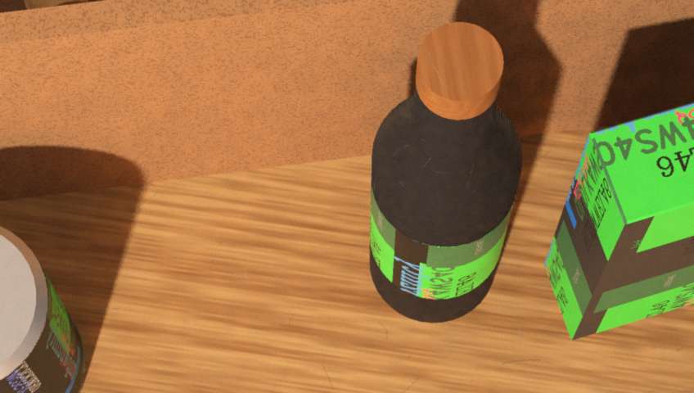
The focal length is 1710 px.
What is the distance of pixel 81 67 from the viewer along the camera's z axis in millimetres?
694

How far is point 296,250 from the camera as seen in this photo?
814mm

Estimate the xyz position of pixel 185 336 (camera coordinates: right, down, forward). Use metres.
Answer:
(-0.075, 0.065, 0.800)

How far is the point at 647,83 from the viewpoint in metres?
0.79

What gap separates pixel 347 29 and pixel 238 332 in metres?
0.18

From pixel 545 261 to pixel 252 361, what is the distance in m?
0.14

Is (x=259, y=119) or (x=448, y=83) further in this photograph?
(x=259, y=119)

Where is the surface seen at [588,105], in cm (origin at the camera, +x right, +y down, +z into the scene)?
(11.4, -4.3, 80.6)

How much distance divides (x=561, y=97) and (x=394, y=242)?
130 millimetres

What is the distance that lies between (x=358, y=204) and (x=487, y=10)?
15.9 cm

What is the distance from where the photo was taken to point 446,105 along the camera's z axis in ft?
1.95

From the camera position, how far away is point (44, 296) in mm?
695

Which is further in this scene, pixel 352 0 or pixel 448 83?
pixel 352 0

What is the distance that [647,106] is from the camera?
0.82 meters

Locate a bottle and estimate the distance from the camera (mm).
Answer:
(443,180), 649 mm

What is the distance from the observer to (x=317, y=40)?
0.70 m

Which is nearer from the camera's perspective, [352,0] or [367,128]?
[352,0]

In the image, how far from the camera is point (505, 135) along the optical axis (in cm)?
65.8
